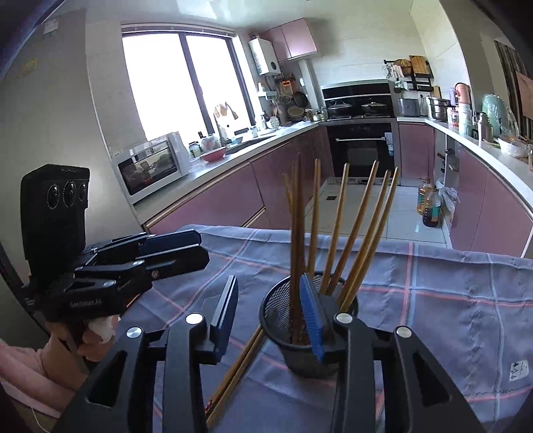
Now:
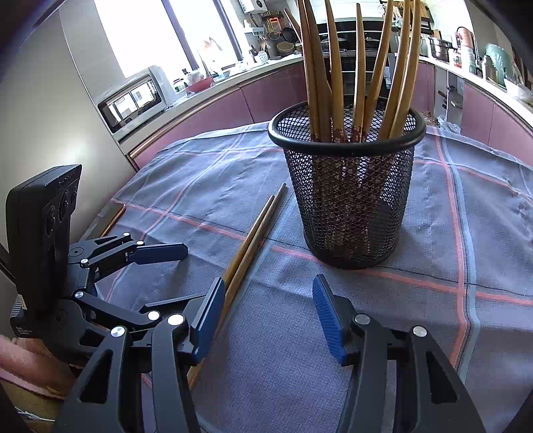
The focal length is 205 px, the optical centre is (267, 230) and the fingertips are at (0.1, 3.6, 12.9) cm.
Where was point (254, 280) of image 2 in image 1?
[248, 377]
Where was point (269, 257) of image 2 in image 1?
[259, 363]
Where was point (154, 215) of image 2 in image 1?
[173, 308]
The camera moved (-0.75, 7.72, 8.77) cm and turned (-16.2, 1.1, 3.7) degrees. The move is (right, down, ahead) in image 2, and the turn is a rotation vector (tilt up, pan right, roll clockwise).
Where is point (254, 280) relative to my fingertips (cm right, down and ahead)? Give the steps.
In image 1: (248, 377)
Lens distortion: too large to triangulate
Depth ≈ 15.2 cm
Right of the camera = (x − centre x) × depth / focal length = (254 − 267) × 15.2 / 205 = -1.0 cm
Down from the camera = (y − centre y) × depth / focal length = (280 − 230) × 15.2 / 205 = 3.7 cm
Offset = (right, down, depth) − fingertips = (-1.0, 3.7, 15.2) − (0.1, 3.6, 12.9) = (-1.1, 0.1, 2.3) cm
Would the fingertips close on that exact spot? no
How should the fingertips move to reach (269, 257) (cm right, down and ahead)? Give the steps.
In image 1: (259, 363)
Lens distortion: too large to triangulate
Depth ≈ 16.2 cm
Right of the camera = (x − centre x) × depth / focal length = (269 − 267) × 16.2 / 205 = 0.2 cm
Down from the camera = (y − centre y) × depth / focal length = (257 − 230) × 16.2 / 205 = 2.1 cm
Offset = (right, down, depth) − fingertips = (0.2, 2.1, 16.2) − (0.1, 3.6, 12.9) = (0.1, -1.5, 3.3) cm
Would the fingertips close on that exact spot? no
